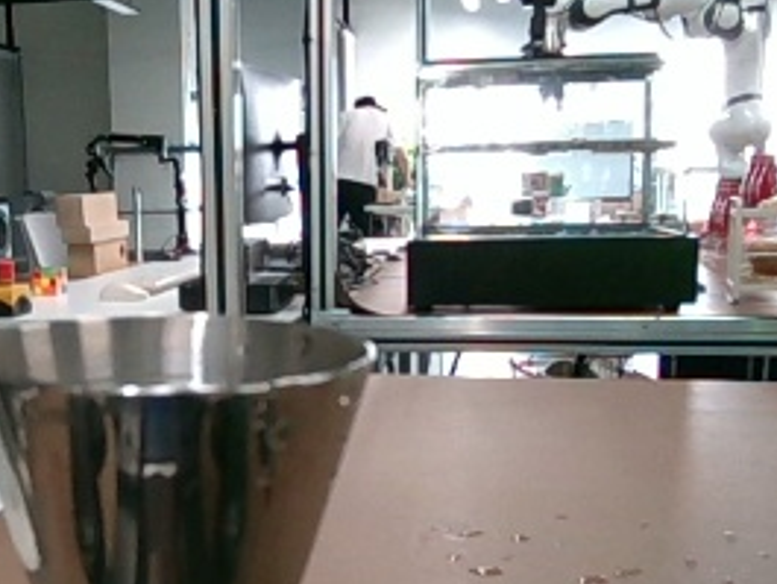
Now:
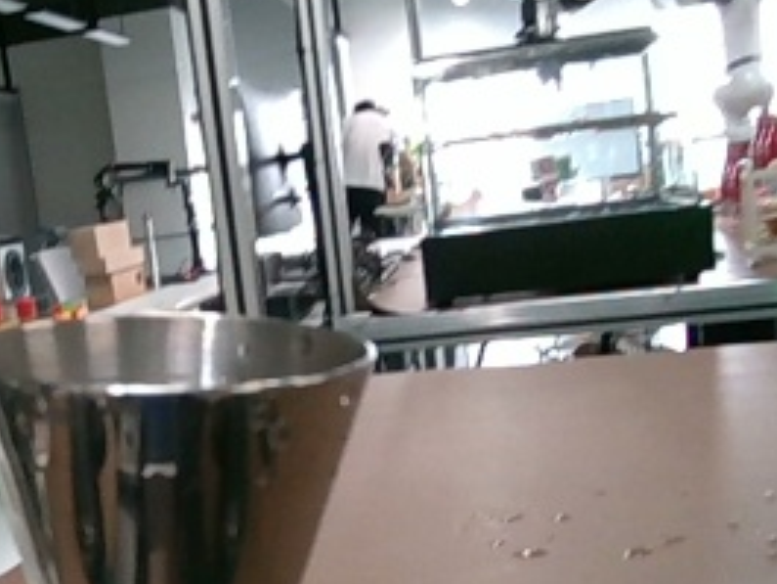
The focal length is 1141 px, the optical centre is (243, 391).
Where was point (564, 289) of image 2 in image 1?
[544, 306]
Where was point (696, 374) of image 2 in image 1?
[667, 405]
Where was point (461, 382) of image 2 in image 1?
[433, 391]
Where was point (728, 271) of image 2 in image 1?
[708, 305]
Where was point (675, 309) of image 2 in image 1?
[652, 338]
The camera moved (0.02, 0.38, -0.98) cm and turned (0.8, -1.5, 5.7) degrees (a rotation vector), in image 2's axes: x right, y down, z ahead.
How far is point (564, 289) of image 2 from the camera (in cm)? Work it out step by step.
In image 1: (544, 306)
Lens distortion: small
Corrected for the turn = (544, 306) rotated by (-0.8, 1.5, -5.7) degrees = (567, 290)
Disparity in x = 567 - 564 = 3 px, too small to triangulate
Depth ≈ 195.7 cm
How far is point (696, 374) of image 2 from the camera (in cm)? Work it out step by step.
In image 1: (667, 405)
Lens distortion: small
Corrected for the turn = (667, 405) rotated by (-0.8, 1.5, -5.7) degrees = (701, 377)
Disparity in x = 701 - 696 = 5 px, too small to triangulate
Depth ≈ 117.3 cm
